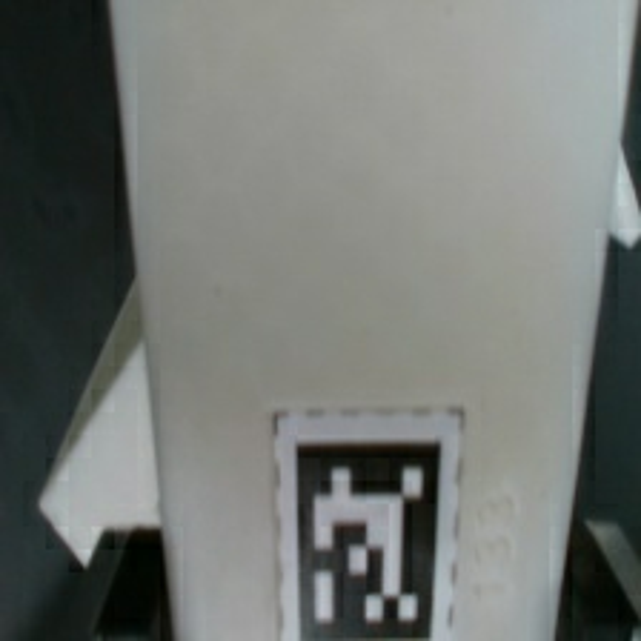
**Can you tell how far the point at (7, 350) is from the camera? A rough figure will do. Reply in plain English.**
Somewhere near 222mm.

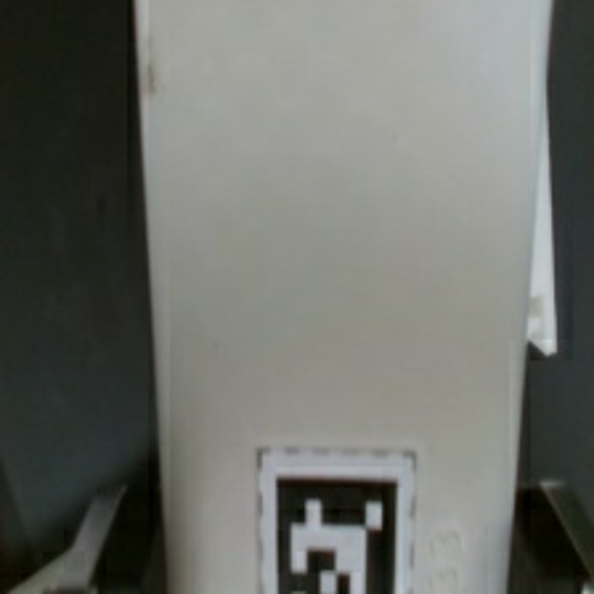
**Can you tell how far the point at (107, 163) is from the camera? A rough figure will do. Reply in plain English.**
Somewhere near 269mm.

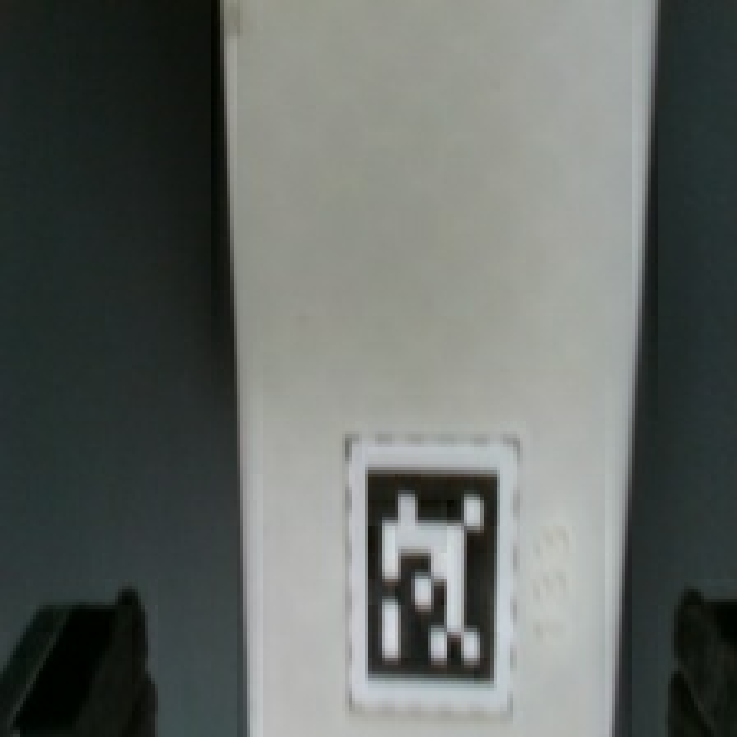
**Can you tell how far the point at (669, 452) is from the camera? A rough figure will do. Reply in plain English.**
Somewhere near 109mm.

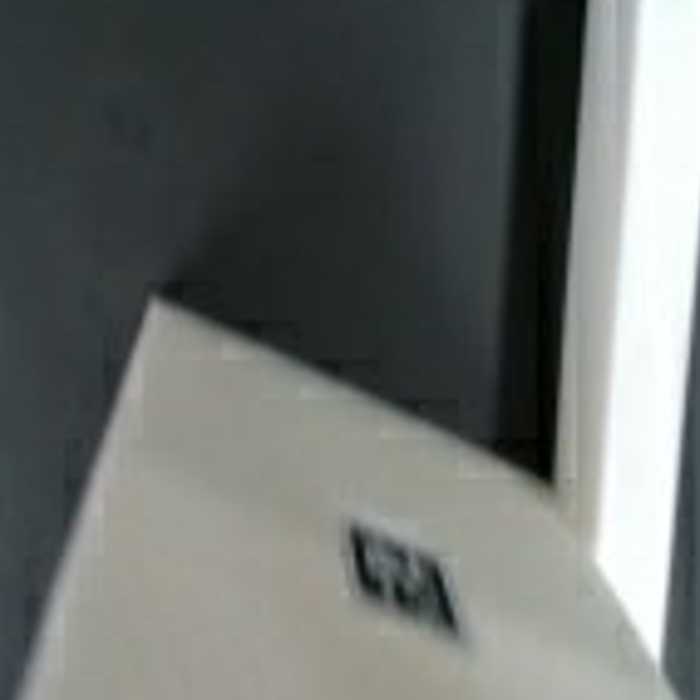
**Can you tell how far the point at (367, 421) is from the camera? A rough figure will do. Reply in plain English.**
Somewhere near 214mm.

